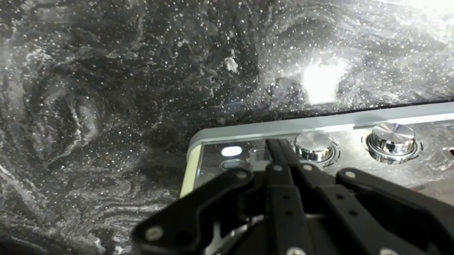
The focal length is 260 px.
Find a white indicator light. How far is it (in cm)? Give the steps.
Pixel: (231, 151)
Opposite edges: (221, 152), (242, 150)
Size in the image = √((242 - 221)² + (152 - 150)²) = 21 px
Real size ≈ 1.7 cm
Depth = focal length · real size / size in the image = 260 · 1.7 / 21 = 21.0 cm
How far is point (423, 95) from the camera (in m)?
0.23
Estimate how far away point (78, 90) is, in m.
0.23
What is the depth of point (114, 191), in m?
0.30
